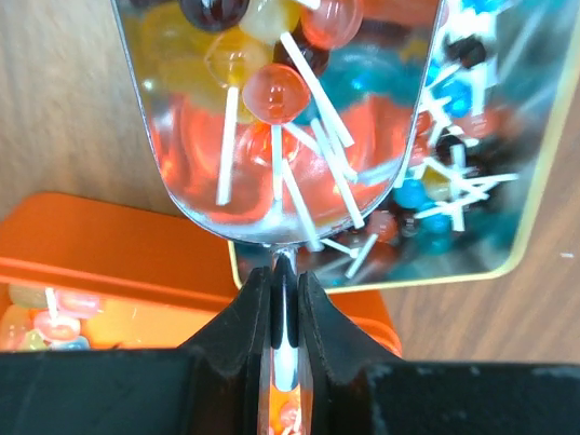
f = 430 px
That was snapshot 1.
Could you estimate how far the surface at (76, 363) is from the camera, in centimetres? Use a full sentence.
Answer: By my estimate, the surface at (76, 363) is 3.4 cm from the camera.
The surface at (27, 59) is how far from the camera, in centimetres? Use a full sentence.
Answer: The distance between the lens and the surface at (27, 59) is 16.6 cm.
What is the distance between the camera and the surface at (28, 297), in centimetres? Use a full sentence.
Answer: The distance between the lens and the surface at (28, 297) is 20.9 cm.
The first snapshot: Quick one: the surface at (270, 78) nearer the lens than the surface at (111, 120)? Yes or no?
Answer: yes
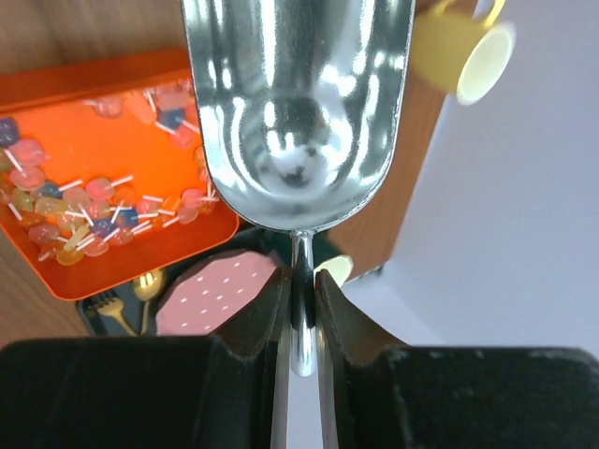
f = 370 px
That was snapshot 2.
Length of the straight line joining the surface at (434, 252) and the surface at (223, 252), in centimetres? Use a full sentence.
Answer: The actual distance between the surface at (434, 252) and the surface at (223, 252) is close to 41.8 cm.
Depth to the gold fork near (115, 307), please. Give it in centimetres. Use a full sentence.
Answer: By my estimate, the gold fork near (115, 307) is 44.4 cm from the camera.
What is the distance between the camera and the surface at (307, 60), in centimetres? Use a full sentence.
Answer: The estimated depth of the surface at (307, 60) from the camera is 9.8 cm.
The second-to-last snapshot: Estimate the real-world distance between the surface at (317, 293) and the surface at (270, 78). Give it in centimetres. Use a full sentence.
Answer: The vector from the surface at (317, 293) to the surface at (270, 78) has a length of 5.8 cm.
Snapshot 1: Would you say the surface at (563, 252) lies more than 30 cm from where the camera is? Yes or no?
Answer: no
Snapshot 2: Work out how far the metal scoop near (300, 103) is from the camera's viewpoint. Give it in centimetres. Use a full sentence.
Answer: Seen from the camera, the metal scoop near (300, 103) lies at a depth of 10.4 cm.
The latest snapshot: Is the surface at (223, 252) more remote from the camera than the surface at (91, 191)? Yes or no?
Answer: yes
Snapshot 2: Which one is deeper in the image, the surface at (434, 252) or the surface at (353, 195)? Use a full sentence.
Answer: Seen from the camera, of the surface at (353, 195) and the surface at (434, 252) the further one is the surface at (434, 252).
